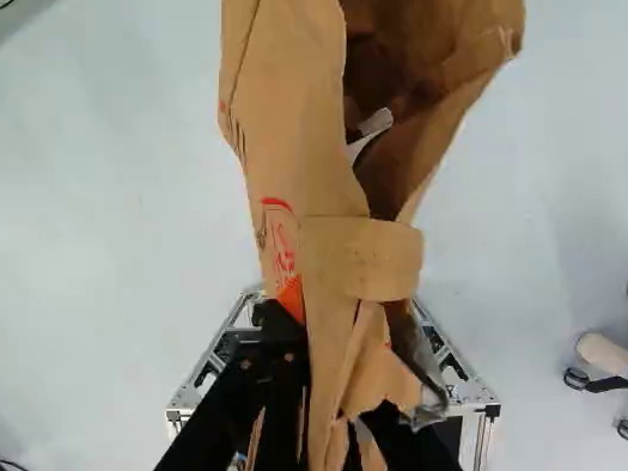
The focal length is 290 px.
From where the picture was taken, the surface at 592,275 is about 99.7 cm away.
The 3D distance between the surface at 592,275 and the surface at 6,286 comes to 218.3 cm.
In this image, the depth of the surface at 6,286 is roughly 105.1 cm.
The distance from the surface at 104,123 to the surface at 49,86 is 20.9 cm.
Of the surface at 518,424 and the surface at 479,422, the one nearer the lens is the surface at 479,422.
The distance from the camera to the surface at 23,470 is 126.7 cm.
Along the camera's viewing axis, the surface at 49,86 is 88.8 cm out.
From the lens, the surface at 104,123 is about 91.2 cm away.
